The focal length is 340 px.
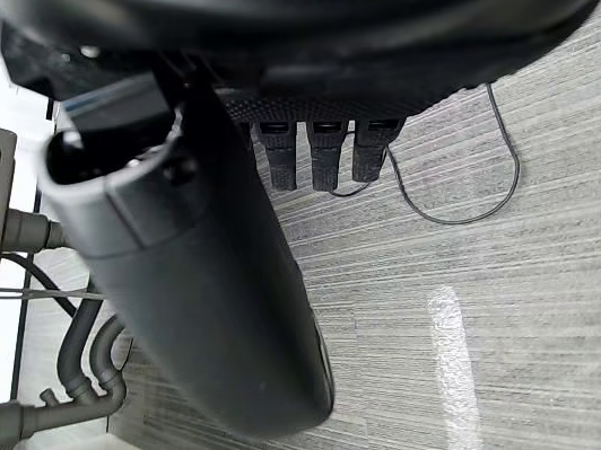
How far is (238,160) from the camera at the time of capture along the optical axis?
0.06 meters

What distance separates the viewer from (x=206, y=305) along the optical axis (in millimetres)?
57

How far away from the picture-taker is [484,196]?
1.913 ft

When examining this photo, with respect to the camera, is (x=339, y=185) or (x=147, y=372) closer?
(x=339, y=185)

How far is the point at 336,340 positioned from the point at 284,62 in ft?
2.51

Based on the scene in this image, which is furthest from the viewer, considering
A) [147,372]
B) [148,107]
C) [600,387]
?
[147,372]

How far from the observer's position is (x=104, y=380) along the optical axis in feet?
2.42

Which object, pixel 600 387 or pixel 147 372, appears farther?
pixel 147 372

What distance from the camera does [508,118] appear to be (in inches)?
22.36

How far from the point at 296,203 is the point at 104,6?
841mm

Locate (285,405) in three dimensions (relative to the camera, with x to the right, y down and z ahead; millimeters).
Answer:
(-3, 39, 75)

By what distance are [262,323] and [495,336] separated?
1.993ft

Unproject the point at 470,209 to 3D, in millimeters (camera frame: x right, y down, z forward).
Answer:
(295, -27, 596)

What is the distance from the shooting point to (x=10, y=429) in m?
0.60

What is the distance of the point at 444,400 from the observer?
0.60 meters

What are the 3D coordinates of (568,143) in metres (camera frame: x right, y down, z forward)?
(0.403, -0.122, 0.510)

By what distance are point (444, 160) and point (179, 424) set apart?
1111mm

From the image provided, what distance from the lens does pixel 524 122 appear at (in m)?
0.55

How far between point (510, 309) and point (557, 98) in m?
0.34

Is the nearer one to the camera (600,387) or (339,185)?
(600,387)

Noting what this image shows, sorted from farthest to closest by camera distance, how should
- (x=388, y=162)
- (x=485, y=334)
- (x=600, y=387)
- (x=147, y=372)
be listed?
(x=147, y=372), (x=388, y=162), (x=485, y=334), (x=600, y=387)

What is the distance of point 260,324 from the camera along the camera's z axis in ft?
0.21

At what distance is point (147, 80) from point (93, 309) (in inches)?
32.10
